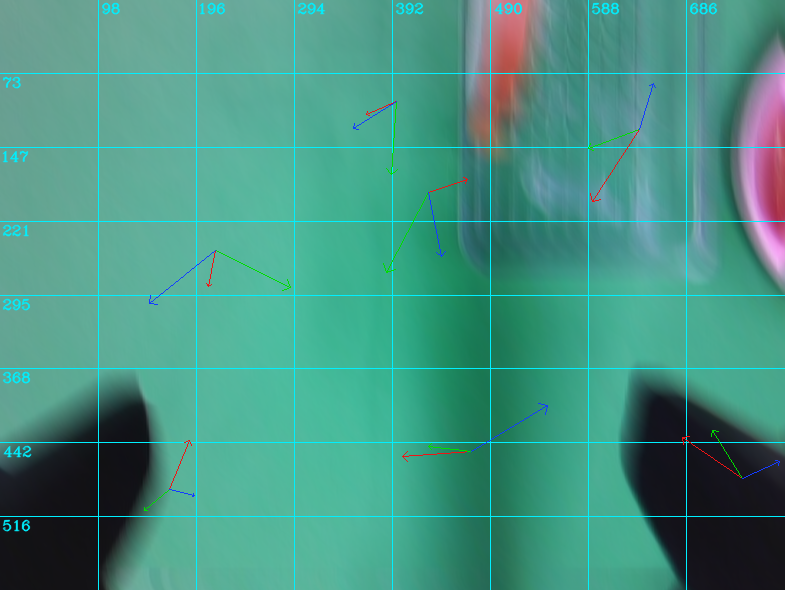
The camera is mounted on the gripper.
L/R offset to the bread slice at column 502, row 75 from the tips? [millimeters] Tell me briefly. Close to 52 mm right.
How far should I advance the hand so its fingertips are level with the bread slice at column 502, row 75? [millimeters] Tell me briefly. 177 mm forward.
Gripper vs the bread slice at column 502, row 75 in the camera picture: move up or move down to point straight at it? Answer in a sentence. That's a move up.
